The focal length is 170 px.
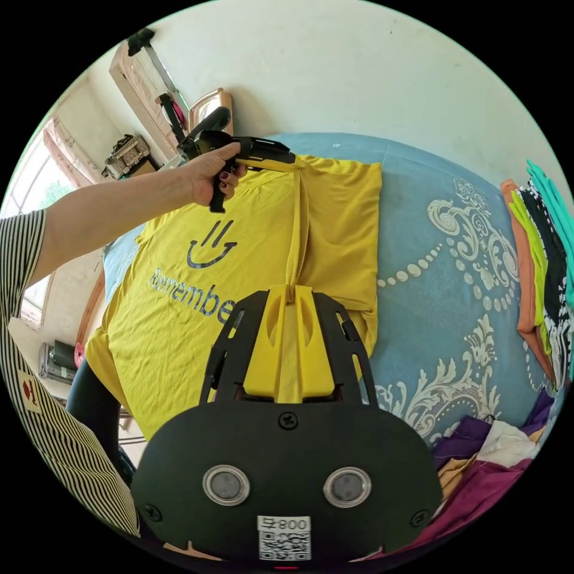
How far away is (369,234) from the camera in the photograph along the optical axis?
23.2 centimetres

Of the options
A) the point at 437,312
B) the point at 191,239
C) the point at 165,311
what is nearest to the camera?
the point at 437,312

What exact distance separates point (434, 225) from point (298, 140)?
0.544 meters

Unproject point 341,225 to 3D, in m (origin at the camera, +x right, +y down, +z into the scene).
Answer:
(0.080, -0.106, 0.249)

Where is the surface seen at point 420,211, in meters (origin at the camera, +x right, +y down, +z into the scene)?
(0.237, -0.149, 0.232)

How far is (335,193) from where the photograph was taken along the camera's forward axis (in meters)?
0.285

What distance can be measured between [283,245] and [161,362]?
303 millimetres

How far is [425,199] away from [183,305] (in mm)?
515

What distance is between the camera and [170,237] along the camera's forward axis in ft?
1.318

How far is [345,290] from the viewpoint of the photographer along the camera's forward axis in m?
0.206

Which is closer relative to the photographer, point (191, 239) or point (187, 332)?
point (187, 332)

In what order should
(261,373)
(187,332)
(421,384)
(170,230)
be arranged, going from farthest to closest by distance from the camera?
(170,230) > (187,332) > (421,384) > (261,373)

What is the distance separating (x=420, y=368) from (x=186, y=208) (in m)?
0.672

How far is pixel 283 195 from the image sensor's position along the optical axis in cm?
32.9

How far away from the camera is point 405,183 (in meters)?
0.265

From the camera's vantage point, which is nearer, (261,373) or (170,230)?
(261,373)

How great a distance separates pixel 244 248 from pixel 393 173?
14.73 inches

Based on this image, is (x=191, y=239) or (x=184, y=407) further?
(x=191, y=239)

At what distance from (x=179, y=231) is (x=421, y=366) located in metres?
0.595

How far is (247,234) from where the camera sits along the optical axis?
305mm

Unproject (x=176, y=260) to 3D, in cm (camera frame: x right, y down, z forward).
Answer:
(-27.5, -7.7, 34.4)

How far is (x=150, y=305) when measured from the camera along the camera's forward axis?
309mm

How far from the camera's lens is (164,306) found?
291mm
